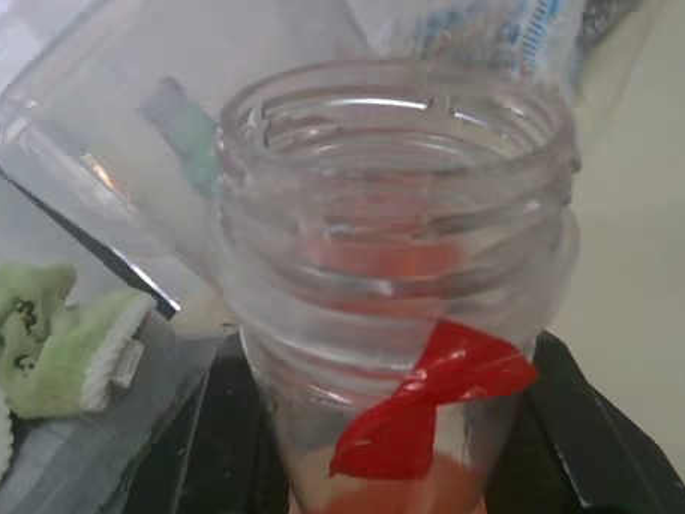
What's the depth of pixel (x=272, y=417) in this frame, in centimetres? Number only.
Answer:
6.8
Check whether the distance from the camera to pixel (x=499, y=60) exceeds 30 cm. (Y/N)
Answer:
Y
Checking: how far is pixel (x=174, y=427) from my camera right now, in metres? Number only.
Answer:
0.064
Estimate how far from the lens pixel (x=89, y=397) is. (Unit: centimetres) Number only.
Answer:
26.0
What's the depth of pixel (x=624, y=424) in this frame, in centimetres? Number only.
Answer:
6.5
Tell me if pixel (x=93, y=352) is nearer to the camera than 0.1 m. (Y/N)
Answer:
N
